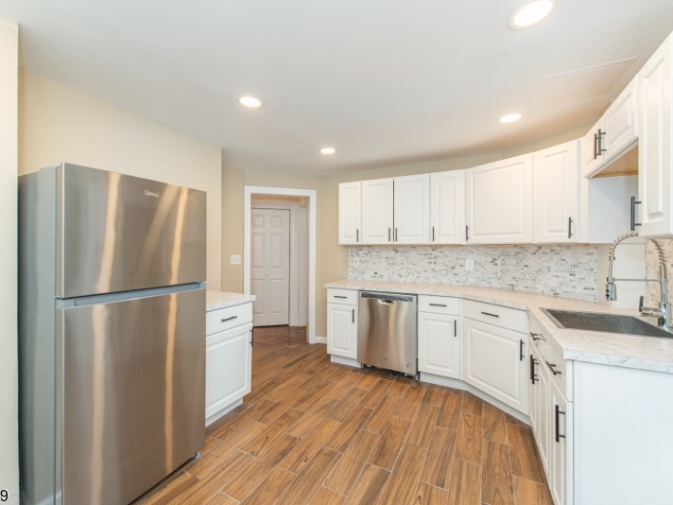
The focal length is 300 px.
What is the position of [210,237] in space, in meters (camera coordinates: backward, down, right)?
(-2.70, -0.13, -1.17)

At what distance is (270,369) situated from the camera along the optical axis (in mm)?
3214

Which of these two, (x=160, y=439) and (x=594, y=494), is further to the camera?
(x=160, y=439)

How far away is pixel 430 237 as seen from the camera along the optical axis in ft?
10.4

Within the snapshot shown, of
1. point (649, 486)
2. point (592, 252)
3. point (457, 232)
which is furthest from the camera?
point (457, 232)

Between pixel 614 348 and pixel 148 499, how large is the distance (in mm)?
2283

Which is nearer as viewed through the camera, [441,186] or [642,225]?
[642,225]

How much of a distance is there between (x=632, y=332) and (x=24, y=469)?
324cm

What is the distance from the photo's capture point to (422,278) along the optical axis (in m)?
3.53

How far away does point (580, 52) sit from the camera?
156 cm

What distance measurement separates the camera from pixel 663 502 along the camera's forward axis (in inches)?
44.5

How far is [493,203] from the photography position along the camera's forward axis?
279 cm

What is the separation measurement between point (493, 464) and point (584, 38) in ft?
7.54

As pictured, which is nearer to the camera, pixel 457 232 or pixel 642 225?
pixel 642 225

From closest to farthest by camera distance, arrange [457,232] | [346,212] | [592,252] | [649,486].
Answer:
[649,486], [592,252], [457,232], [346,212]

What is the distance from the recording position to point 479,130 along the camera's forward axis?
2555mm

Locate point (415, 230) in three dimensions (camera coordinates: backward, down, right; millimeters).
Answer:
(-3257, -238, 837)

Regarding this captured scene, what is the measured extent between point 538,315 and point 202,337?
2070 millimetres

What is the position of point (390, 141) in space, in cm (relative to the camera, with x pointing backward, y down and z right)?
(-280, -103, 50)

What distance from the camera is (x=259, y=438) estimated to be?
2.01m

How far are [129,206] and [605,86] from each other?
2784 millimetres

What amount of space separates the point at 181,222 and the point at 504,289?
2.91 m

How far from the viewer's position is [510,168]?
2.66 meters
